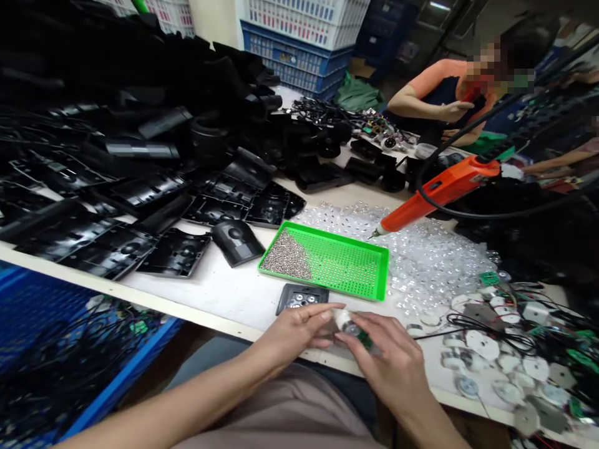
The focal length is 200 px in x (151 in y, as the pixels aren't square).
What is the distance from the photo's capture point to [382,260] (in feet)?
1.40

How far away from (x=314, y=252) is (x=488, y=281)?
39.1 centimetres

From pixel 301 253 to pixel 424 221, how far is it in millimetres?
390

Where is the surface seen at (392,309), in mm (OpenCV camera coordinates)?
(190, 227, 380)

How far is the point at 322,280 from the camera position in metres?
0.38

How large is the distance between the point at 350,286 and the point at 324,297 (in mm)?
69

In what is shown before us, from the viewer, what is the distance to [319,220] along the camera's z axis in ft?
1.54

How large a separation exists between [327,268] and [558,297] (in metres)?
0.65

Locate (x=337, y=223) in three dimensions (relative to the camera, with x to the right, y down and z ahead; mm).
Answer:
(94, -3, 473)

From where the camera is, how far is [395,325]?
0.784ft

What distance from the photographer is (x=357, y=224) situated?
472 mm

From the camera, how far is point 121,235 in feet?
1.25

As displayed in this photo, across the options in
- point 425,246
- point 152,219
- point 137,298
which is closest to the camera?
point 137,298

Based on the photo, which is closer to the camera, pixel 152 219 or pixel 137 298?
pixel 137 298

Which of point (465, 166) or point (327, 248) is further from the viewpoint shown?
point (327, 248)

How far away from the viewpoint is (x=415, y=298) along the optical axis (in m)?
0.39

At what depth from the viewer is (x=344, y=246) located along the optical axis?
0.44m

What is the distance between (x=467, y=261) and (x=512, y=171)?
73.7 centimetres

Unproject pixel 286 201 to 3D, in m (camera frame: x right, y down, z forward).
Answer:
(-0.028, -0.069, 0.454)

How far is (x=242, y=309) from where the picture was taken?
34.3cm

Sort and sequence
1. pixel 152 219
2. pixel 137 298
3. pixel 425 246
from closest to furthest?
pixel 137 298
pixel 152 219
pixel 425 246

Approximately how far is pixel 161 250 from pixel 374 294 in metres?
0.41
